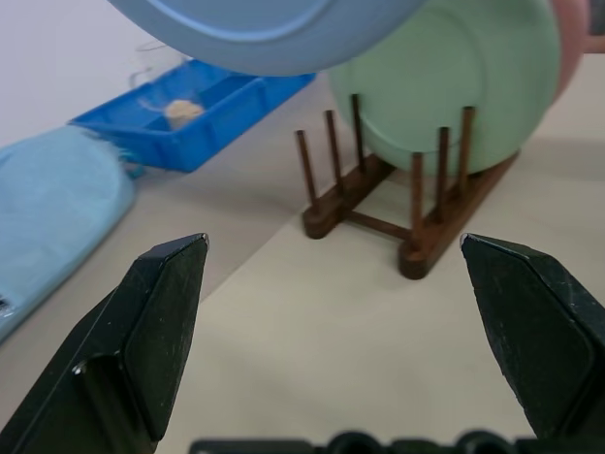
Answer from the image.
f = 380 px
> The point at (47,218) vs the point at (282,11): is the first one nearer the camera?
No
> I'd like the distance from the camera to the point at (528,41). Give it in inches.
About 8.9 inches
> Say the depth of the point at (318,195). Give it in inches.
About 14.7 inches
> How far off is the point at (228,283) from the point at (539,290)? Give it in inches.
About 10.2 inches
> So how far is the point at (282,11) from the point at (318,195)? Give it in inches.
About 8.5 inches
